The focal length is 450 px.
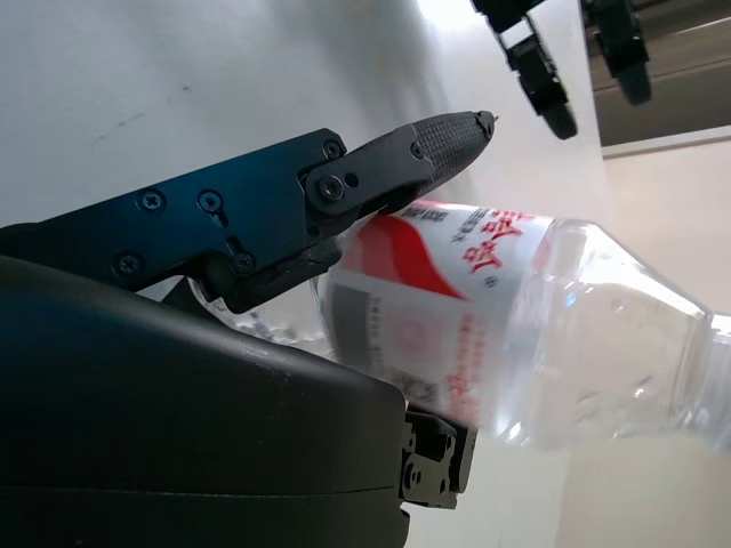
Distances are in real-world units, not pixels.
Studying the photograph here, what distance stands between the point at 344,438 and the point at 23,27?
138 millimetres

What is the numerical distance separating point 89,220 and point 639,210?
1086 mm

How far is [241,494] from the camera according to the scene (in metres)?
0.06

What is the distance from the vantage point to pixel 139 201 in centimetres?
7.2

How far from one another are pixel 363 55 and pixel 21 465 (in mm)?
248

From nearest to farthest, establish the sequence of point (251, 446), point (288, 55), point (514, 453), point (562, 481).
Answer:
1. point (251, 446)
2. point (288, 55)
3. point (514, 453)
4. point (562, 481)

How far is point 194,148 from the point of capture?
0.535 ft

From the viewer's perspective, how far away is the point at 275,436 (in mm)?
64

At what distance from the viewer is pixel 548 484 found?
23.75 inches

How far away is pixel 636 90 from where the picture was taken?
0.984 ft

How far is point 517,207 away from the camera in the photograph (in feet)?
1.56

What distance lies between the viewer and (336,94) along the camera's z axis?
229 millimetres

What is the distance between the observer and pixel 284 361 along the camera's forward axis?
0.221ft

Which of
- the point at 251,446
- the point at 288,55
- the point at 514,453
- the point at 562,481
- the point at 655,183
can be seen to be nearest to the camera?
the point at 251,446

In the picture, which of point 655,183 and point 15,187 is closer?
point 15,187

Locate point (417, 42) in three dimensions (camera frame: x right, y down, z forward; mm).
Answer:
(28, -154, 295)

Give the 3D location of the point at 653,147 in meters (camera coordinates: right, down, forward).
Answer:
(0.596, -0.272, 0.951)

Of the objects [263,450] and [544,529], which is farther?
[544,529]

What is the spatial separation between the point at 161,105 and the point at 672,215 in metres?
1.03

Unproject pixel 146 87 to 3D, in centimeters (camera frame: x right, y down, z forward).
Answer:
(-7.6, -6.3, 14.8)

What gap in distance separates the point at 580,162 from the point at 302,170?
0.77 m

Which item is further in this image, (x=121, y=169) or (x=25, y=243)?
(x=121, y=169)
